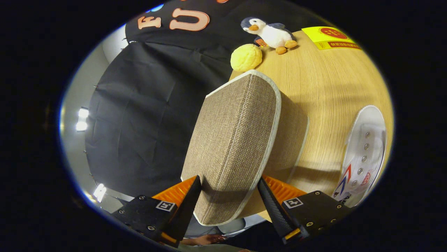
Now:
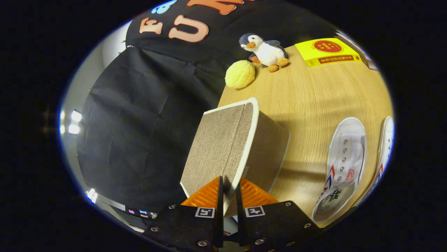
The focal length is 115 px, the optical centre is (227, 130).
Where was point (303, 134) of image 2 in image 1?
[317, 121]
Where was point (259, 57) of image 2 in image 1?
[265, 39]
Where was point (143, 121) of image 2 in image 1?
[150, 110]
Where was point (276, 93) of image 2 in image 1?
[285, 75]
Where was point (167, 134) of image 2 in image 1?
[175, 122]
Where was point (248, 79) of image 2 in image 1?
[255, 61]
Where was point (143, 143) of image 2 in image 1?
[151, 132]
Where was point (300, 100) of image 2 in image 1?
[312, 82]
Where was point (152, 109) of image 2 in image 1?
[159, 98]
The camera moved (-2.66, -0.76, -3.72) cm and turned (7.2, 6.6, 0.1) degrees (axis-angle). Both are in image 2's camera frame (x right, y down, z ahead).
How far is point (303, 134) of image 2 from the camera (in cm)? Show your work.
In image 1: (317, 121)
Lens distortion: too large to triangulate
Estimated depth ≈ 24.4 cm
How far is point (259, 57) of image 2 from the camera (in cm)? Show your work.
In image 1: (265, 39)
Lens distortion: too large to triangulate
Estimated depth ≈ 37.2 cm
